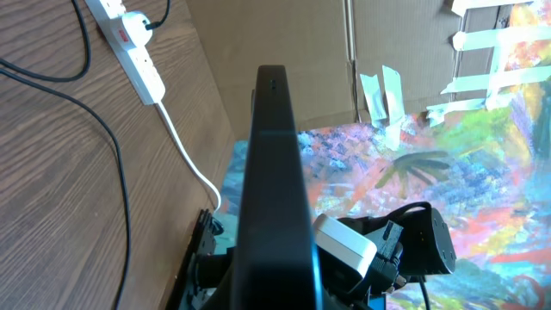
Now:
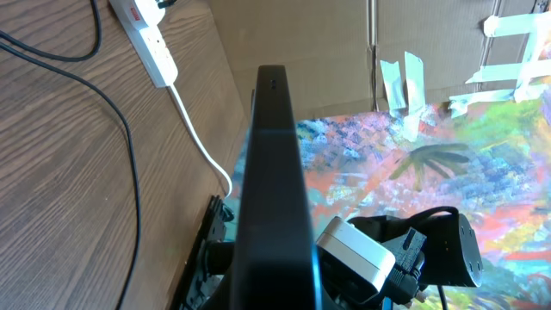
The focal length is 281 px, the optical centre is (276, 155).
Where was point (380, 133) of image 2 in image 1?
[363, 143]
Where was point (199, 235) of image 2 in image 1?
[189, 249]
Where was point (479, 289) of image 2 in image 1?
[469, 294]
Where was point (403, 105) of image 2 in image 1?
[384, 116]
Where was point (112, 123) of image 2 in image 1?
[101, 140]
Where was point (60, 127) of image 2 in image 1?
[51, 144]
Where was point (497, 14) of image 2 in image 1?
[463, 30]
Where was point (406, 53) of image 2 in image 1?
[384, 67]
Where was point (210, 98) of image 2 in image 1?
[197, 114]
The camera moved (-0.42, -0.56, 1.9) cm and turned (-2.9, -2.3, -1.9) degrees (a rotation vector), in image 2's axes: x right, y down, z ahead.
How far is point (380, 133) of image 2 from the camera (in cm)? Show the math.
Match in image 1: (363, 143)
Lens distortion: small
With the camera's turn undone = (363, 143) rotated by (2.9, 2.3, 1.9) degrees = (376, 132)
Shift in x = 376 - 380 = -4 px, too small to triangulate
Depth by eye: about 101.3 cm
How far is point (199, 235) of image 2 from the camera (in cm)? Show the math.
Match in image 1: (189, 249)
Lens distortion: small
With the camera's turn undone = (189, 249) rotated by (2.9, 2.3, 1.9) degrees = (200, 230)
Shift in y = 230 - 235 = -5 px, too small to triangulate
Depth by eye: about 60.0 cm
